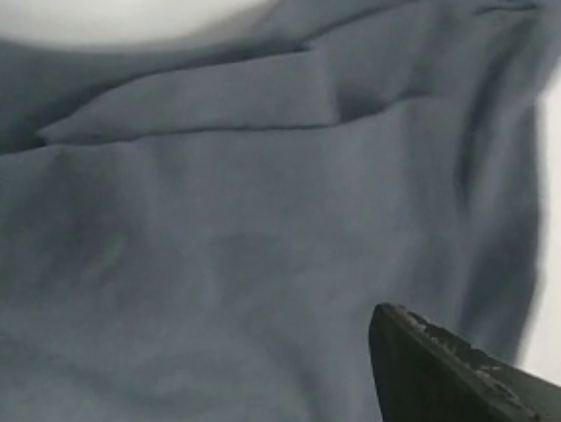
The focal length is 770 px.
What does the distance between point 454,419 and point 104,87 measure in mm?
94

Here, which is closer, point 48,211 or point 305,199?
point 48,211

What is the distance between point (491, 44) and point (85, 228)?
172mm

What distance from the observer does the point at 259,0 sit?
0.651ft

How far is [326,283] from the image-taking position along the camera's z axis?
223mm

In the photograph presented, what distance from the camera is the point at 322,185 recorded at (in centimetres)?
21.5

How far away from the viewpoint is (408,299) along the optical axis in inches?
10.05

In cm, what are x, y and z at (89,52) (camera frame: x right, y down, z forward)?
(-4.1, -3.5, 16.1)

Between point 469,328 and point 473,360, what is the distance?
0.575ft

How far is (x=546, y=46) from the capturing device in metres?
0.292

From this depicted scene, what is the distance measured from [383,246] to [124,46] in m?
0.107

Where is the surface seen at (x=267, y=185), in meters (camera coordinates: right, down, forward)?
(-0.004, -0.007, 0.198)

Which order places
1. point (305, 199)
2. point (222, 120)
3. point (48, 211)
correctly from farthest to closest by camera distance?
point (305, 199) > point (222, 120) > point (48, 211)

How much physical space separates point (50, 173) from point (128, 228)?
2.3cm

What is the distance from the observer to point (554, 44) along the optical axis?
0.298 meters

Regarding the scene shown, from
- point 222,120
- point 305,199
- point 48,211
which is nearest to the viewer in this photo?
point 48,211

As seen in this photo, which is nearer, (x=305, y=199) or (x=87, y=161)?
(x=87, y=161)

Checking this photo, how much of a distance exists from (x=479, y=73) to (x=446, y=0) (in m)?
0.031

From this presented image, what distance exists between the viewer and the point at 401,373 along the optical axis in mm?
137

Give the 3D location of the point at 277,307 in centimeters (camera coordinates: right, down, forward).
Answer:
(-0.2, 2.5, 20.8)

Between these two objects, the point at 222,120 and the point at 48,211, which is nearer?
the point at 48,211

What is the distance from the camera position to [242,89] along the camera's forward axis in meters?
0.186

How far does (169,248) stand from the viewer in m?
0.173
